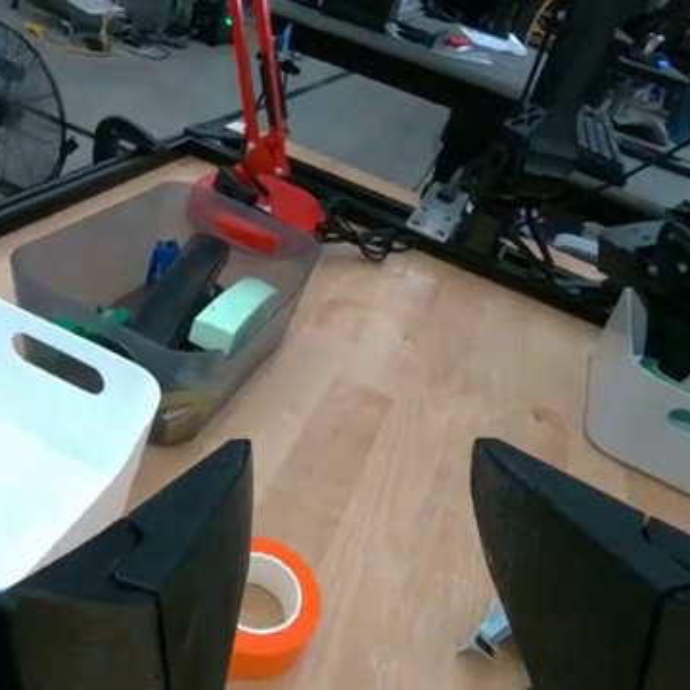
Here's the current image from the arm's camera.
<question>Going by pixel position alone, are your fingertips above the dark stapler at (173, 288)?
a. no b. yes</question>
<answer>a. no</answer>
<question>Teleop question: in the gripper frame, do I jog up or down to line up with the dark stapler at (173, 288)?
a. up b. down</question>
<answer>b. down</answer>
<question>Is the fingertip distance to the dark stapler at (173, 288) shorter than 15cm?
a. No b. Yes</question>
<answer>a. No</answer>
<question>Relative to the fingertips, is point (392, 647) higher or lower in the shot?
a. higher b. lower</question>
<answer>b. lower</answer>
